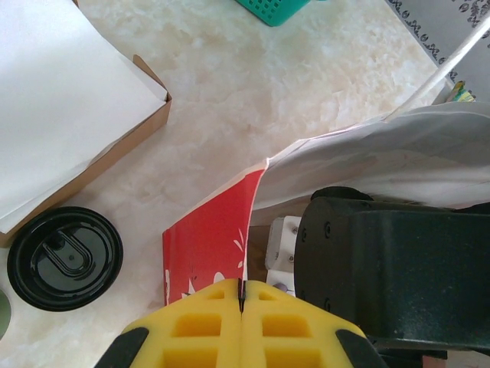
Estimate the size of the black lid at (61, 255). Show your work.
True span ~ 8.7 cm
Edges: (35, 217), (93, 300)
Span in pixels = sqrt((93 - 35)**2 + (300 - 217)**2) = 101 px
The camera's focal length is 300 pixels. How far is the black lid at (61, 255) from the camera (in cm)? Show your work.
Depth = focal length * true span / span in pixels = 300 * 8.7 / 101 = 25.8 cm
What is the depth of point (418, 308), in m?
0.08
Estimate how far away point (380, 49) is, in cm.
49.8
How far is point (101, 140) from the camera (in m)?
0.28
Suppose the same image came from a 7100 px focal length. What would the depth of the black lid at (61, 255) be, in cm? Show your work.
Depth = focal length * true span / span in pixels = 7100 * 8.7 / 101 = 611.6 cm
